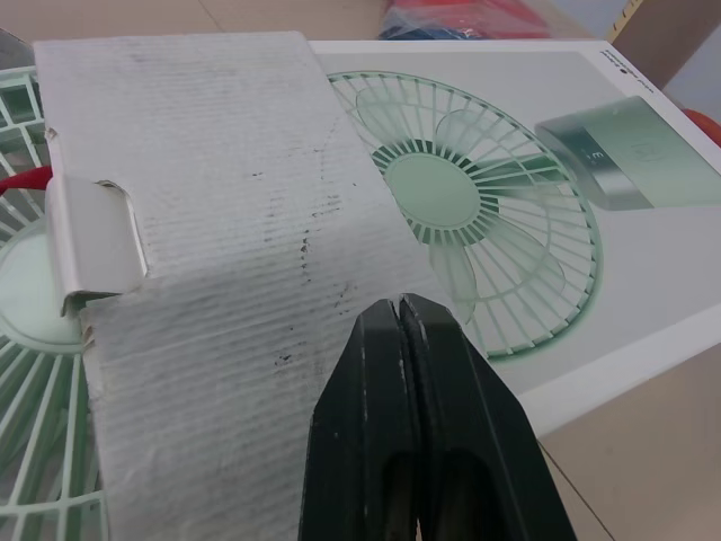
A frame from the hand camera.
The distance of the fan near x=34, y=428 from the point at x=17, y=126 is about 8 centimeters.
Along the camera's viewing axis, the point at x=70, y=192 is 10 centimeters out.
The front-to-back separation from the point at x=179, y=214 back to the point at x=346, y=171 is 2 centimeters.
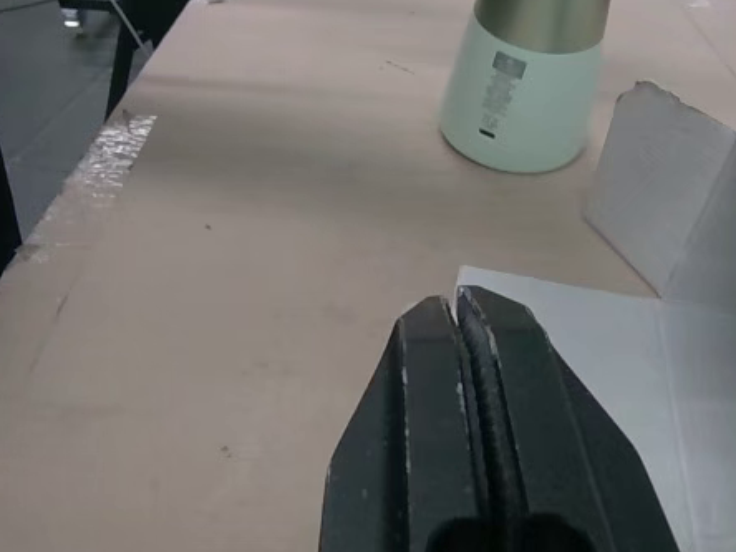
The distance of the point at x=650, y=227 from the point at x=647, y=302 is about 3 centimeters.
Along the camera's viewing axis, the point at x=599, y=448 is 7 centimeters out.
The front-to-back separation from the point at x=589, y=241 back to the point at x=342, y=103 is 8 centimeters.
